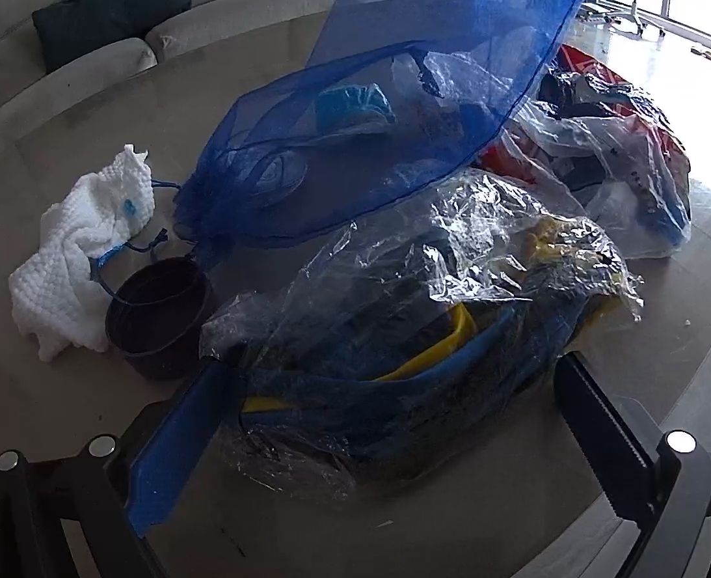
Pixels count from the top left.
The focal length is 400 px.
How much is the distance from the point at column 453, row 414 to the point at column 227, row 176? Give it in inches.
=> 4.3in
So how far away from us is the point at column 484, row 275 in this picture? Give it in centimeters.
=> 9.5cm
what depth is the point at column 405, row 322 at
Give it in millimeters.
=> 92mm
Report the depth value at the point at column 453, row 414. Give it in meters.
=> 0.091m
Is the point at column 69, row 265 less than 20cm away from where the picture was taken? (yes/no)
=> Yes
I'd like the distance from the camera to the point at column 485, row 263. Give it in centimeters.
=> 9.6cm
